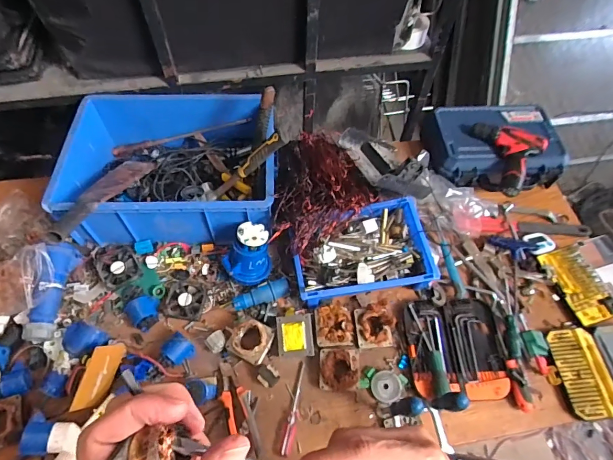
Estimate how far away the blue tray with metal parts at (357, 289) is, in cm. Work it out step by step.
Endpoints: (294, 268), (428, 241)
Actual size ≈ 32.8 cm
Apparent size = sqrt((428 - 294)^2 + (268 - 241)^2) = 137 px
Focal length ≈ 380 px
Distance = focal length * actual size / apparent size = 380 * 32.8 / 137 = 91.0 cm
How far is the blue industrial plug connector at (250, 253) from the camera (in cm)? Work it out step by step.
Endpoints: (247, 221), (247, 285)
Actual size ≈ 14.8 cm
Apparent size = 285 - 221 = 64 px
Distance = focal length * actual size / apparent size = 380 * 14.8 / 64 = 87.9 cm
